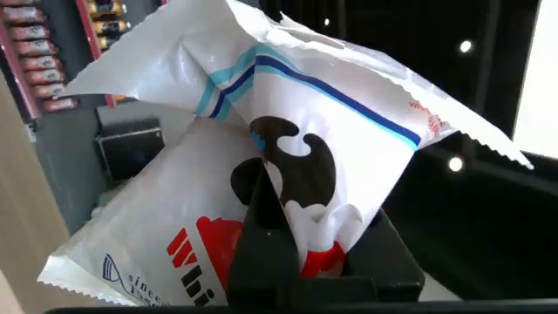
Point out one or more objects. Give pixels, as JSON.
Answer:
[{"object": "white snack packet", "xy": [289, 148]}]

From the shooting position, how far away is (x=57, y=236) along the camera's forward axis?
333 mm
